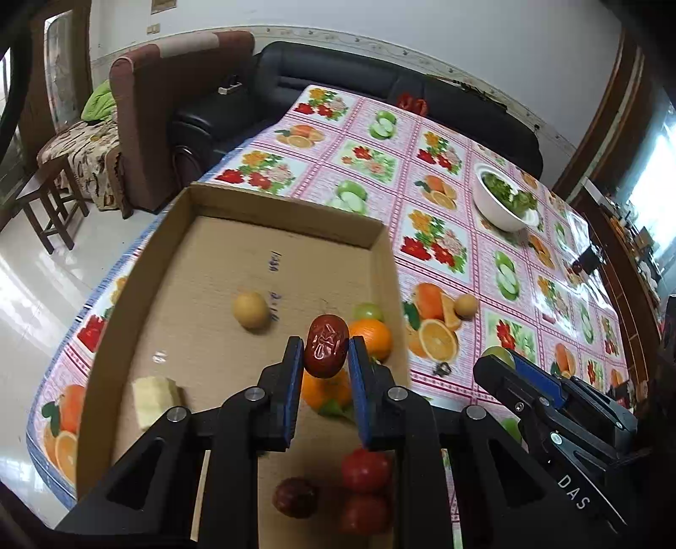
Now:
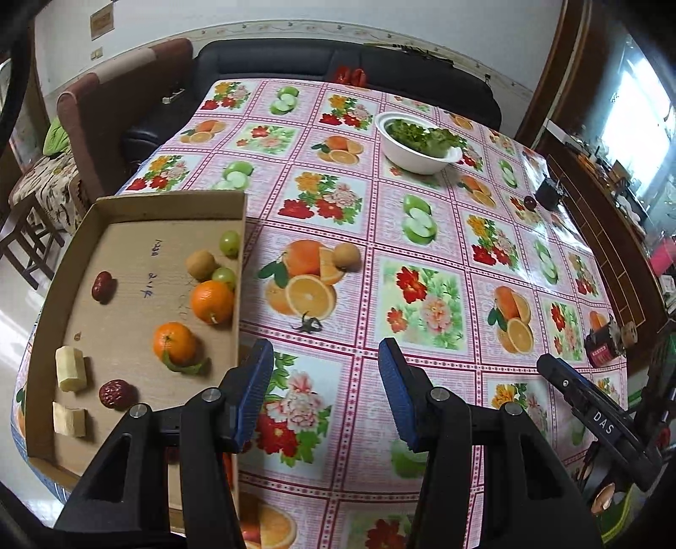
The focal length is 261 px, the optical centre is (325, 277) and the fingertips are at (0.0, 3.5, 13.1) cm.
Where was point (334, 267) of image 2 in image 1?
[455, 314]
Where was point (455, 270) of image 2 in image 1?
[531, 326]
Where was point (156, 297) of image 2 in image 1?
[282, 323]
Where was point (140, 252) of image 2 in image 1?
[250, 262]
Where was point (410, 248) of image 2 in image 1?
[503, 302]
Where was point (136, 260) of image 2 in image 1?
[246, 270]
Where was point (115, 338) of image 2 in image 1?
[224, 367]
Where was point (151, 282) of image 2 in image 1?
[274, 304]
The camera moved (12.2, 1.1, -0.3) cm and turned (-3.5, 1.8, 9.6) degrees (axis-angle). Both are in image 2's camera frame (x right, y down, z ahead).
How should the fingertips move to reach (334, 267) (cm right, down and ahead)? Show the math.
Same point in image 1: (455, 314)
Lens distortion: too large to triangulate
Depth ≈ 25.7 cm
Right of the camera = (x − centre x) × depth / focal length = (334 − 325) × 25.7 / 261 = 0.9 cm
Down from the camera = (y − centre y) × depth / focal length = (267 − 277) × 25.7 / 261 = -1.0 cm
Offset = (right, down, depth) − fingertips = (0.9, -1.0, 25.7) − (0.0, 3.5, 13.1) = (0.9, -4.5, 12.6) cm
Between the fingers? no
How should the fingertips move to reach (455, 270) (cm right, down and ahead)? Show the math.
Same point in image 1: (531, 326)
Lens distortion: too large to triangulate
Depth ≈ 27.5 cm
Right of the camera ≈ 15.1 cm
Down from the camera ≈ -0.8 cm
Offset = (right, down, depth) − fingertips = (15.1, -0.8, 27.5) − (0.0, 3.5, 13.1) = (15.1, -4.3, 14.4) cm
Between the fingers? no
